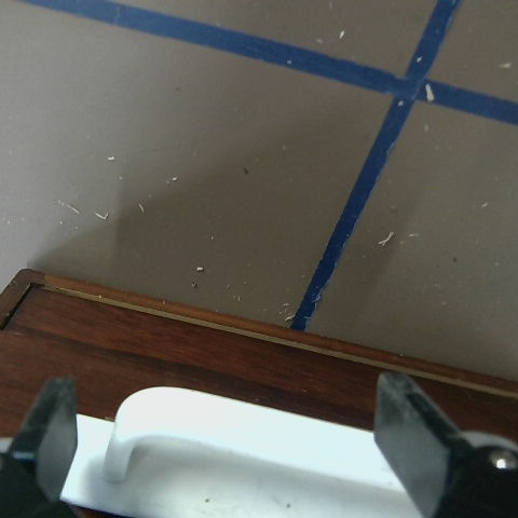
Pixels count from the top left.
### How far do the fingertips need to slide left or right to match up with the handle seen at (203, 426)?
left 7 millimeters

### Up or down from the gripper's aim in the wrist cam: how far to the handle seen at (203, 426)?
down 19 millimeters

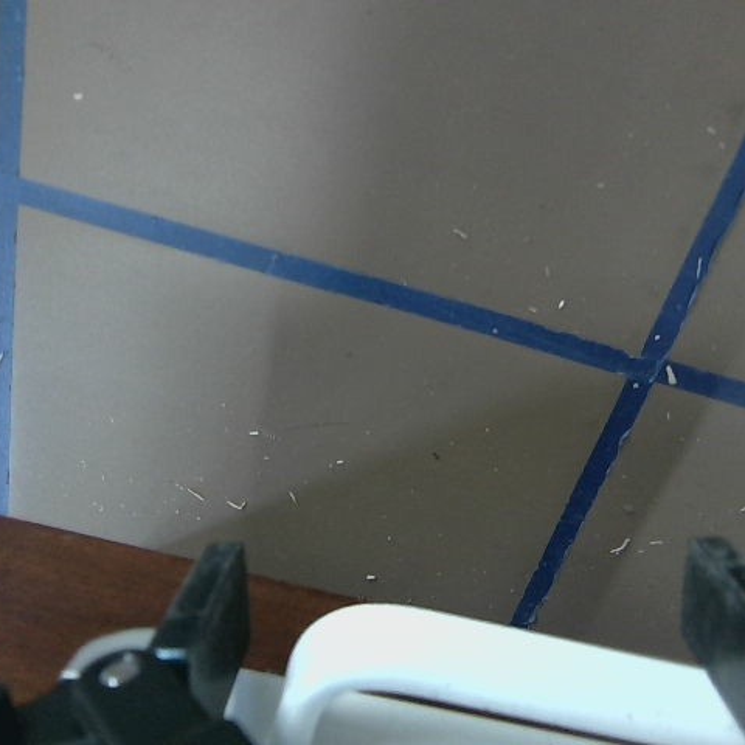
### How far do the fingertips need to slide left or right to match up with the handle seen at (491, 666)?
right 9 millimeters

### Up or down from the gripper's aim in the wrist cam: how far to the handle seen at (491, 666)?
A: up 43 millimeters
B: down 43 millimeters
B: down 43 millimeters

